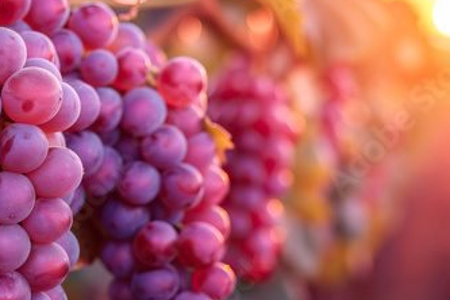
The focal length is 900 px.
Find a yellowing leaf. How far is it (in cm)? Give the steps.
Position in the image: (219, 138)
Edges: (206, 116), (225, 161)
Size in pixels = √((225 − 206)² + (161 − 116)²) = 49 px
Actual size ≈ 1.9 cm
Depth = focal length × actual size ÷ size in pixels = 900 × 1.9 ÷ 49 = 34.9 cm
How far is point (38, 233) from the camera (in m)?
0.279
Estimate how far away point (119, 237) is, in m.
0.341
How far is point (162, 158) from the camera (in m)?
0.335
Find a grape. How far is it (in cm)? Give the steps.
Position in the image: (31, 96)
Edges: (3, 102), (61, 89)
Size in pixels = √((61 − 3)² + (102 − 89)²) = 59 px
Actual size ≈ 1.8 cm
Depth = focal length × actual size ÷ size in pixels = 900 × 1.8 ÷ 59 = 27.5 cm
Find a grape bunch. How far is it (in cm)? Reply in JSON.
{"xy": [150, 188], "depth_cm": 33.5}
